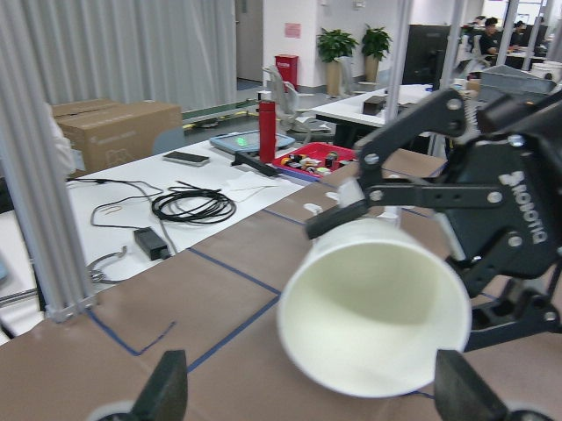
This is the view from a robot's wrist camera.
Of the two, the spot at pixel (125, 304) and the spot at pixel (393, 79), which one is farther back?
The spot at pixel (393, 79), by depth.
